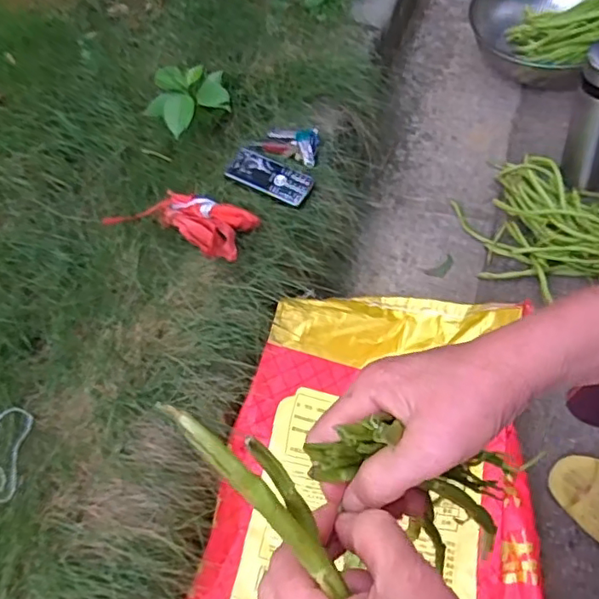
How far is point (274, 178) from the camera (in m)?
0.860
